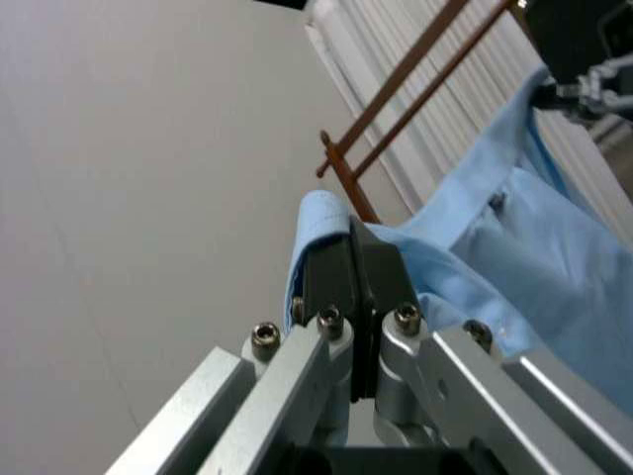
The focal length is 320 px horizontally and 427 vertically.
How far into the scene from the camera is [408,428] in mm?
102

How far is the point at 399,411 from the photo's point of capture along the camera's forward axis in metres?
0.102

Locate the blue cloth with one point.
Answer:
(475,228)

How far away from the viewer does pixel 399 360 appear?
0.312 ft
